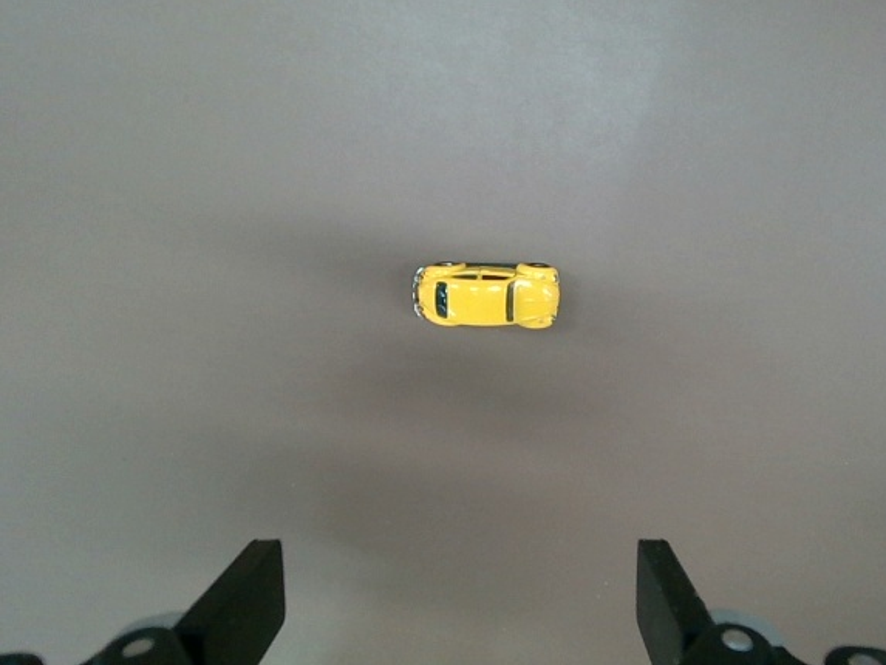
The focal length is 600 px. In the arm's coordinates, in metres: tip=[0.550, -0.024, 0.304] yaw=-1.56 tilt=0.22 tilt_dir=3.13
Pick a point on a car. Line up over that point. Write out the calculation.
Car: pixel (486, 294)
Where the gripper would land: (486, 295)
Offset right in the image ≈ 0.000 m
Offset up in the image ≈ 0.001 m
Image right, in the arm's axes = (cos(yaw), sin(yaw)) = (cos(-1.56), sin(-1.56)) = (0.011, -1.000)
Image up, in the arm's axes = (-sin(yaw), cos(yaw)) = (1.000, 0.011)
Move = offset right · image right + offset up · image up = 0.000 · (0.011, -1.000) + 0.001 · (1.000, 0.011) = (0.001, 0.000) m
New position = tip + move = (0.550, -0.024) + (0.001, 0.000) = (0.551, -0.024) m
Length of the move = √(0.001² + 0.000²) = 0.001 m
Lined up already (within 0.02 m)? 0.001 < 0.02, so yes
